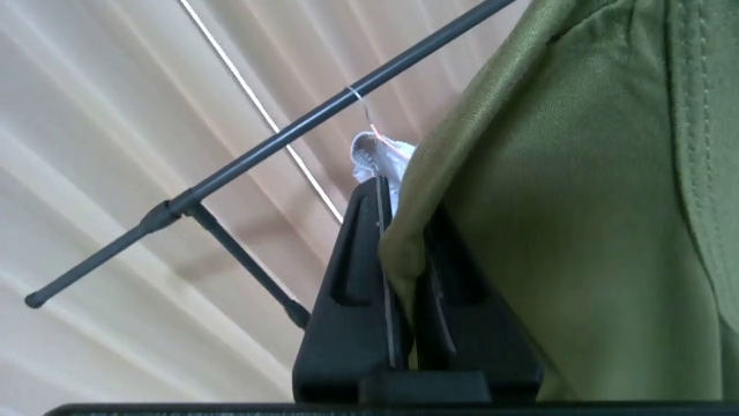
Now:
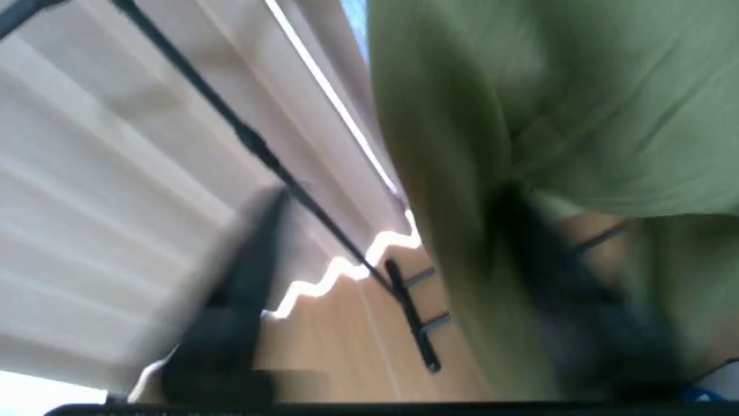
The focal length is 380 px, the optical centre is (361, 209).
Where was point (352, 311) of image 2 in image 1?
out of view
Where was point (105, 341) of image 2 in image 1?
out of view
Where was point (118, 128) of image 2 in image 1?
[180, 287]
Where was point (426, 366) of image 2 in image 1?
out of view
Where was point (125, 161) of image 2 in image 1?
[181, 313]
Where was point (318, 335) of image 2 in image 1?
out of view
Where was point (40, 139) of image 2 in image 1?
[115, 298]
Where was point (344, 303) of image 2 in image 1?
out of view
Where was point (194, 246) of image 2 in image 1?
[232, 390]
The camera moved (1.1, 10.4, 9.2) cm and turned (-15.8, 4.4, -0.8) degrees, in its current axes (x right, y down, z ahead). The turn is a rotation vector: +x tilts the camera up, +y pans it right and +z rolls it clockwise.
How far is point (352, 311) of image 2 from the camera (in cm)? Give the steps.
Match in image 1: out of view, so can't triangulate
Estimated depth ≈ 132.1 cm
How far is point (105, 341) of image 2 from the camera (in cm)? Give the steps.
Match in image 1: out of view, so can't triangulate
Estimated depth ≈ 135.0 cm
